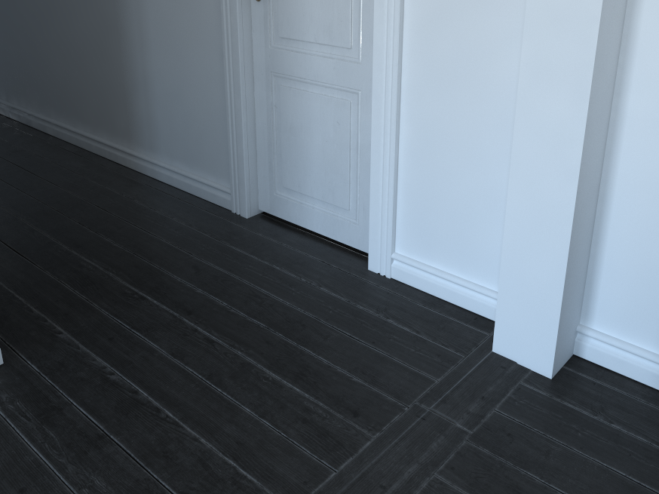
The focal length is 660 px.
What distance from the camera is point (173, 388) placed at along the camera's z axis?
227 centimetres

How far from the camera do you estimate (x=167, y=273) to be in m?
2.94

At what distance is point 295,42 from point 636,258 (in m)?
1.66

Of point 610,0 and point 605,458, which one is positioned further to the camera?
point 605,458

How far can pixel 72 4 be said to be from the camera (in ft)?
13.0

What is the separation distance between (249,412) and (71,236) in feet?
5.18

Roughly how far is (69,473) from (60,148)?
9.75ft

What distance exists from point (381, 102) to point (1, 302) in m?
1.71

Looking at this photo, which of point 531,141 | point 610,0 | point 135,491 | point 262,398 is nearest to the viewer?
point 610,0

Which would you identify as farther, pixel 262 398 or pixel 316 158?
pixel 316 158

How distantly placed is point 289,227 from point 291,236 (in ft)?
0.34

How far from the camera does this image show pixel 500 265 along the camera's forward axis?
98.9 inches

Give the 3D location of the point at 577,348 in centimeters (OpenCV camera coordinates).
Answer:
(87, 35, 239)

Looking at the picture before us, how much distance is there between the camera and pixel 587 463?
77.7 inches

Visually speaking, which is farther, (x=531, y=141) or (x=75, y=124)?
(x=75, y=124)

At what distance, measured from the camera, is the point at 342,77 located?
9.10 feet

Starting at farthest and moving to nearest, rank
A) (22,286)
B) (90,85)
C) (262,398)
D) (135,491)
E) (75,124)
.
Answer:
(75,124) > (90,85) > (22,286) > (262,398) > (135,491)

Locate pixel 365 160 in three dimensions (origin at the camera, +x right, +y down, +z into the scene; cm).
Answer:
(16, -37, 285)

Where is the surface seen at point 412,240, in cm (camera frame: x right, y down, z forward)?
(34, -3, 276)

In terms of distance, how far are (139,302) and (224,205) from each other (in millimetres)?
944

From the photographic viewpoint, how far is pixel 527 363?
7.68ft

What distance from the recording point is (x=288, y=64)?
117 inches

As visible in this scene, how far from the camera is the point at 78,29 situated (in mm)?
4010
